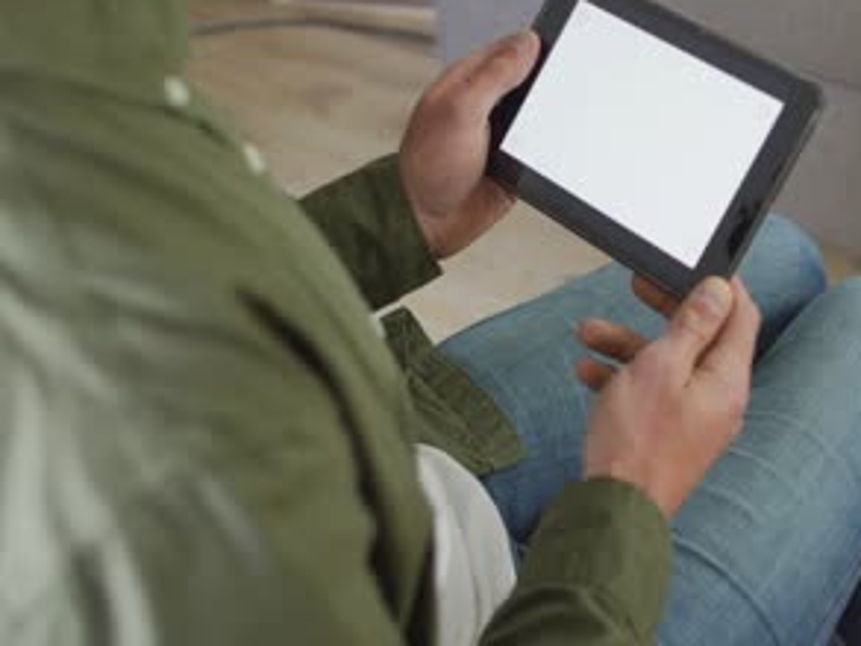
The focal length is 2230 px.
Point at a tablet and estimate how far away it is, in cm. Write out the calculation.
Position in the image: (647, 133)
Endpoints: (539, 60), (765, 212)
Apparent span = sqrt((765 - 539)^2 + (212 - 60)^2) = 272 px
Physical span ≈ 19.0 cm
Depth = focal length * physical span / apparent span = 2230 * 19.0 / 272 = 155.8 cm
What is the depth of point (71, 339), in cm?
101.0
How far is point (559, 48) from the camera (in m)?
1.590
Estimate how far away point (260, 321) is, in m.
1.053
